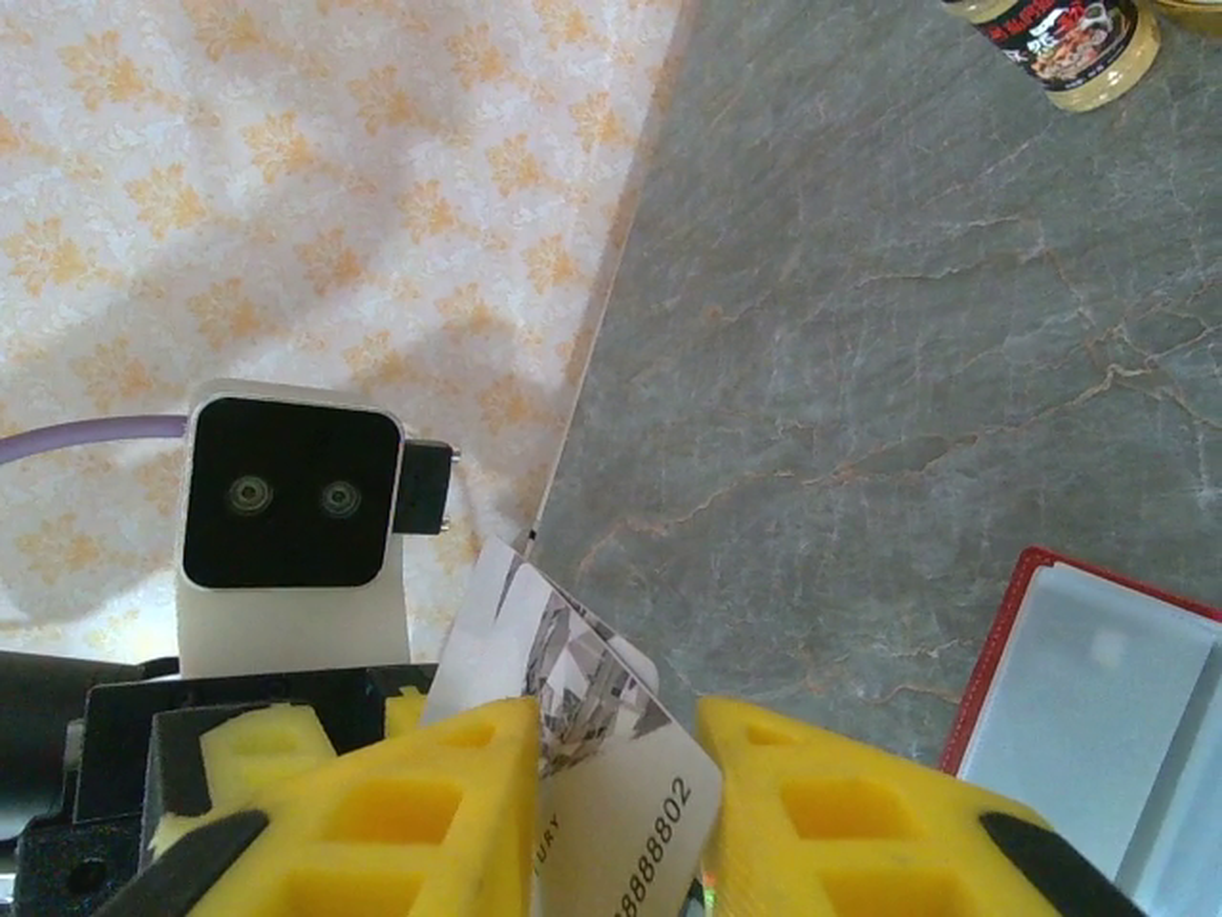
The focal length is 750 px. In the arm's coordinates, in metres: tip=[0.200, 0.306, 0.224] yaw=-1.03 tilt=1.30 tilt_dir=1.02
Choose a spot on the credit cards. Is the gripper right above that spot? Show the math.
Credit cards: pixel (621, 791)
Going straight down, the gripper lands at: (621, 733)
Error right in the picture ≈ 0.008 m
Error up in the picture ≈ -0.008 m
Picture right, in the arm's axes = (cos(yaw), sin(yaw)) = (cos(-1.03), sin(-1.03)) = (0.515, -0.857)
Picture up, in the arm's axes = (-sin(yaw), cos(yaw)) = (0.857, 0.515)
Move = error right * picture right + error up * picture up = 0.008 * (0.515, -0.857) + (-0.008) * (0.857, 0.515) = (-0.003, -0.011) m
New position = tip + move = (0.200, 0.306) + (-0.003, -0.011) = (0.197, 0.295) m
Length of the move = sqrt((-0.003)^2 + (-0.011)^2) = 0.011 m
Lined up (within 0.02 m)? 0.011 < 0.02, so yes
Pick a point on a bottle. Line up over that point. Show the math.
Bottle: pixel (1049, 35)
Going straight down, the gripper lands at: (621, 733)
Error right in the picture ≈ 0.042 m
Error up in the picture ≈ 0.249 m
Picture right, in the arm's axes = (cos(yaw), sin(yaw)) = (cos(-1.03), sin(-1.03)) = (0.515, -0.857)
Picture up, in the arm's axes = (-sin(yaw), cos(yaw)) = (0.857, 0.515)
Move = error right * picture right + error up * picture up = 0.042 * (0.515, -0.857) + 0.249 * (0.857, 0.515) = (0.235, 0.092) m
New position = tip + move = (0.200, 0.306) + (0.235, 0.092) = (0.435, 0.398) m
Length of the move = sqrt(0.235^2 + 0.092^2) = 0.252 m
Lined up to begin with (within 0.02 m)? 0.252 >= 0.02, so no
